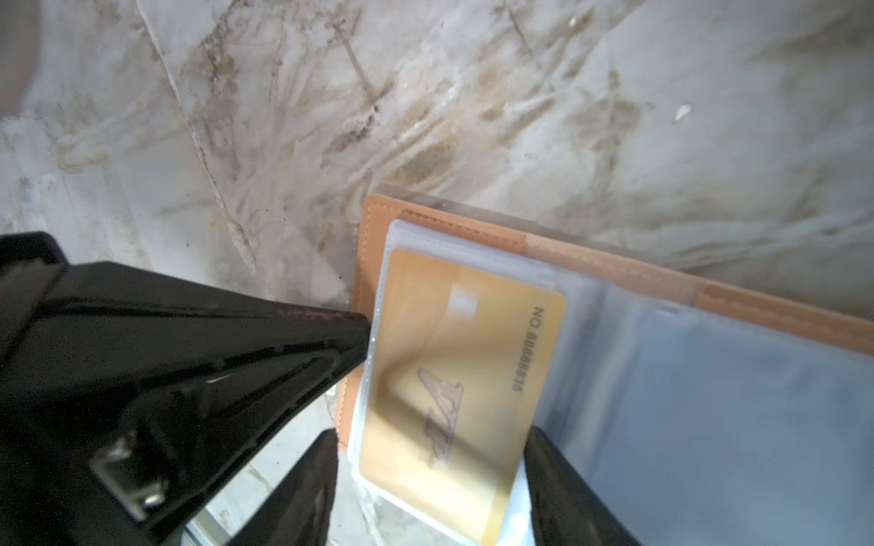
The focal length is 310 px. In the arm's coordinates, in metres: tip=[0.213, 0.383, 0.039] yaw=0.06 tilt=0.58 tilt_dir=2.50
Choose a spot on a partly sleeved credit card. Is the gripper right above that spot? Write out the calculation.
Partly sleeved credit card: pixel (454, 377)
Where the gripper would land: (438, 438)
Gap right in the picture ≈ 0.005 m
Gap up in the picture ≈ 0.021 m
Picture right, in the arm's axes = (cos(yaw), sin(yaw)) = (cos(0.06), sin(0.06)) = (0.998, 0.060)
Picture up, in the arm's axes = (-sin(yaw), cos(yaw)) = (-0.060, 0.998)
Move = gap right × picture right + gap up × picture up = 0.005 × (0.998, 0.060) + 0.021 × (-0.060, 0.998) = (0.004, 0.021) m
New position = tip + move = (0.213, 0.383) + (0.004, 0.021) = (0.217, 0.404) m
Distance to move = √(0.004² + 0.021²) = 0.021 m
Lined up (within 0.02 m)? 0.021 ≥ 0.02, so no
